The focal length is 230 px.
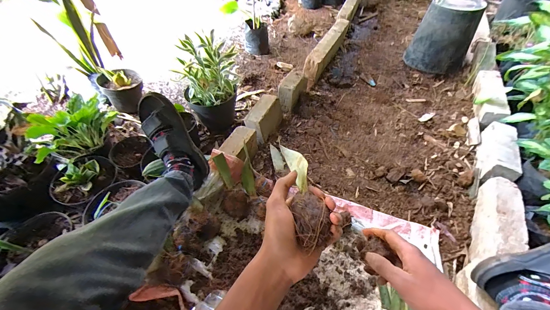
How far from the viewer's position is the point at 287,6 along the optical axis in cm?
205.8

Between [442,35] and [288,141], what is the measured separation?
1.019 meters

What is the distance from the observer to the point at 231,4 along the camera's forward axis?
52.96 inches

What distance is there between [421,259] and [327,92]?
3.578 feet

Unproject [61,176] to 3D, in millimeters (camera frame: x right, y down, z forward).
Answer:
(-678, 69, 743)

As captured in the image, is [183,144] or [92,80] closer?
[183,144]

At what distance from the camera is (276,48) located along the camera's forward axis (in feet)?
5.201

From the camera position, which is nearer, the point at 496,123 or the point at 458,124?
the point at 496,123

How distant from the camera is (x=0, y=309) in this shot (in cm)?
21.8

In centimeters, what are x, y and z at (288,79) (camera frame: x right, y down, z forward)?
(6.3, -35.0, 109.1)

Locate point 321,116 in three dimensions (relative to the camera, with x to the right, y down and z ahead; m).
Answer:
(0.228, -0.187, 1.138)

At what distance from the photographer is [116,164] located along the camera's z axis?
841mm

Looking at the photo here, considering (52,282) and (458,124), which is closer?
(52,282)

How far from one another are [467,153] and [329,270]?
29.26 inches

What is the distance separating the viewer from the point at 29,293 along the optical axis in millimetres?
230

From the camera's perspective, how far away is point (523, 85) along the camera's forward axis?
0.966m

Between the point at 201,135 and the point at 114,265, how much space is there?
2.591ft

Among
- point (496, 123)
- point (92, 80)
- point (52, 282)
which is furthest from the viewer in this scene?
point (92, 80)

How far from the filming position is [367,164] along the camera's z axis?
0.969 metres

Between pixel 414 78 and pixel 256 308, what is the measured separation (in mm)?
1527

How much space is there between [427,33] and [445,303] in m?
1.457

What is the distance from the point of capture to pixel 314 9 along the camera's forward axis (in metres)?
2.135

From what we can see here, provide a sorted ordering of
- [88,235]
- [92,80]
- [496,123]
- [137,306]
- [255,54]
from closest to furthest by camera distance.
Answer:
[88,235]
[137,306]
[496,123]
[92,80]
[255,54]
